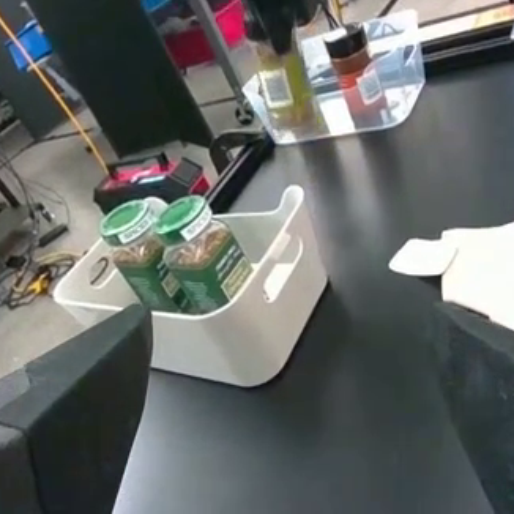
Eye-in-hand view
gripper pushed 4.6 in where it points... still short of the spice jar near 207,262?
Yes
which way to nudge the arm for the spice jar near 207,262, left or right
Left
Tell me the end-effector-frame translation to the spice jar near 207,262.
Left 1.5 in, down 3.5 in and forward 9.5 in
